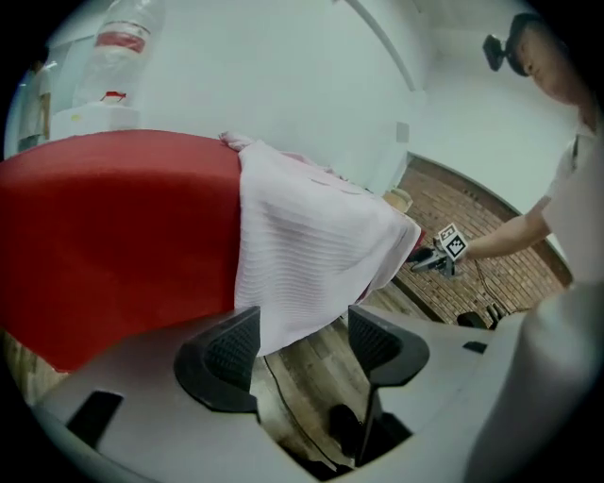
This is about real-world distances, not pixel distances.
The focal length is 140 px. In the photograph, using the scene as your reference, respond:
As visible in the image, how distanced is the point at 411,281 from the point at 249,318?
73.84 inches

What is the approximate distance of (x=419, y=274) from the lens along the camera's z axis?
4.380 feet

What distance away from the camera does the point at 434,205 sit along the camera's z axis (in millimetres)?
1192

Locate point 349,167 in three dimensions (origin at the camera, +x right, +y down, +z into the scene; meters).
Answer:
(0.387, -0.637, 1.157)

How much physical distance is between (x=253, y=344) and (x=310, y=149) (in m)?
1.050

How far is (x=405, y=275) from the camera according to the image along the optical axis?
57.25 inches

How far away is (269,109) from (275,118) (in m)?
0.057

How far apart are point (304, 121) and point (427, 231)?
156.0 cm

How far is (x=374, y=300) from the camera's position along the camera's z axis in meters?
1.236

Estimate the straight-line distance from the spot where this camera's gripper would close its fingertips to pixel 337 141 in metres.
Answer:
1.169

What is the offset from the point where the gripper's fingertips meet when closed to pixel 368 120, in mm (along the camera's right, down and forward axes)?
(523, -1065, 833)

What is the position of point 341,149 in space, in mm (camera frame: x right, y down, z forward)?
(278, -709, 1000)

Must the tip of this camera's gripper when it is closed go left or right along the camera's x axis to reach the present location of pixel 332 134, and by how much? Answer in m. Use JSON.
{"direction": "right", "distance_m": 0.184}

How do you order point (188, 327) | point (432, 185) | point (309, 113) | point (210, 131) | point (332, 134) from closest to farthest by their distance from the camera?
point (188, 327) < point (210, 131) < point (309, 113) < point (332, 134) < point (432, 185)

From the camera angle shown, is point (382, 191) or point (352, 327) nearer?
point (352, 327)

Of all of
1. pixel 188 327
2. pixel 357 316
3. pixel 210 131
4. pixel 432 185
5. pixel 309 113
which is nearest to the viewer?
pixel 188 327

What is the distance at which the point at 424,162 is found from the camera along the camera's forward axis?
4.013 ft

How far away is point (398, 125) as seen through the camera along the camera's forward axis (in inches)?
43.79

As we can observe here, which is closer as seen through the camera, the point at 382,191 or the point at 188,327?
the point at 188,327

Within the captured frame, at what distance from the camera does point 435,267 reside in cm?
36.6

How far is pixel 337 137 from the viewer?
916mm

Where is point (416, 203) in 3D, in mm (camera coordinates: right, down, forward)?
(1241, -402, 1339)

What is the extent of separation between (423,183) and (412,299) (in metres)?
1.330

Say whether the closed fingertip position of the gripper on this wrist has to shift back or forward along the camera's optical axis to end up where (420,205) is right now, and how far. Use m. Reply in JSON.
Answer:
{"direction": "forward", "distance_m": 1.198}

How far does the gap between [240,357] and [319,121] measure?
3.648ft

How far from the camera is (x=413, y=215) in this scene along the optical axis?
1371mm
